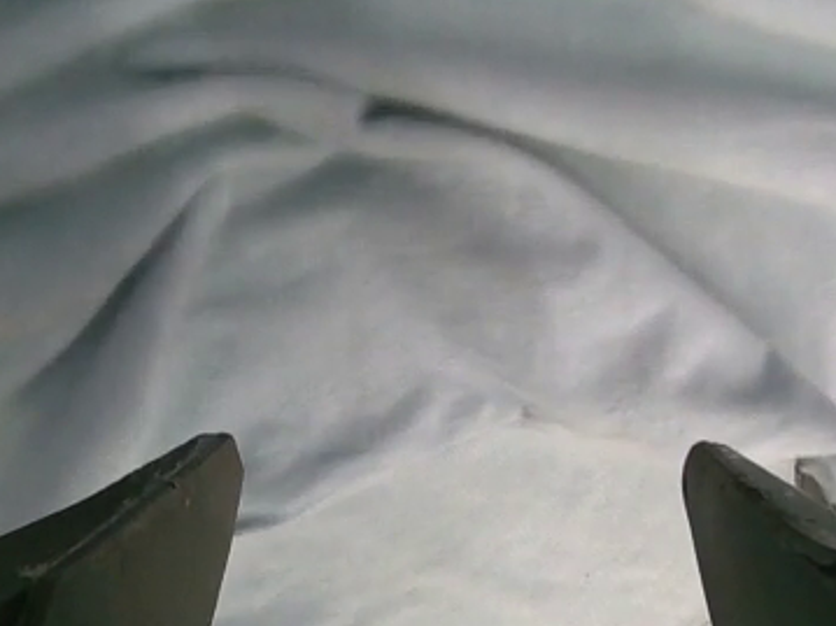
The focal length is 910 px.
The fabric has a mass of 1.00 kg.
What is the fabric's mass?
The fabric's mass is 1.00 kg.
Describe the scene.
A pale, wrinkled piece of fabric fills the view, with soft folds and shadows running across it. Two dark gripper fingers reach in from the lower left and lower right corners.
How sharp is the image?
Soft and slightly blurry
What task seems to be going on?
Possibly grasping or handling fabric
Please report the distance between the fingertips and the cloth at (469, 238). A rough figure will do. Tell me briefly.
My estimate: 6 cm.
